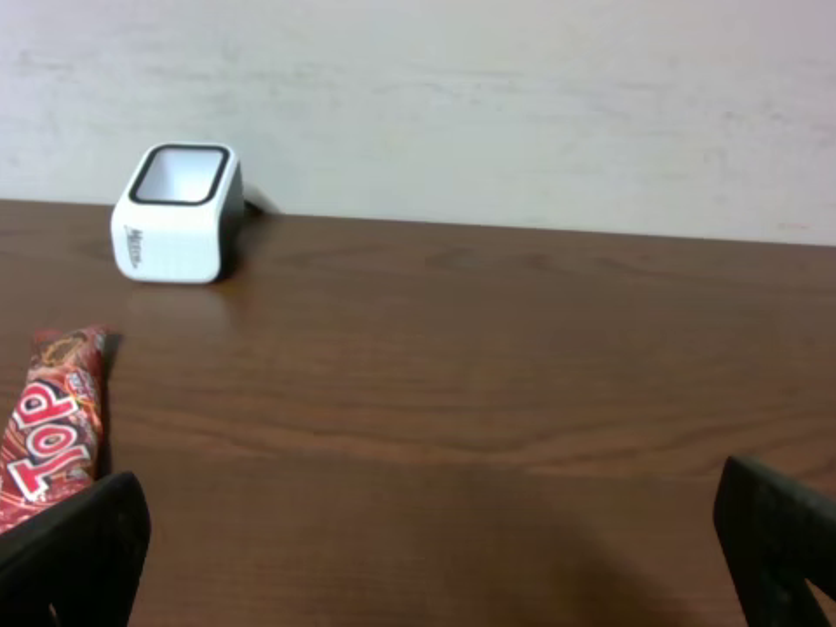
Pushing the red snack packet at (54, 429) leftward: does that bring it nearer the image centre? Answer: no
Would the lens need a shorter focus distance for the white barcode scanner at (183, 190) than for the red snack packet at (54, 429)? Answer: no
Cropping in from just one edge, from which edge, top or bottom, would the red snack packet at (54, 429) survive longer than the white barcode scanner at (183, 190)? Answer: top
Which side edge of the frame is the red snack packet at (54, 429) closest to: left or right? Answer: left
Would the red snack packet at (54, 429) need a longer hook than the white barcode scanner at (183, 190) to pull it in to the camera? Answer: no
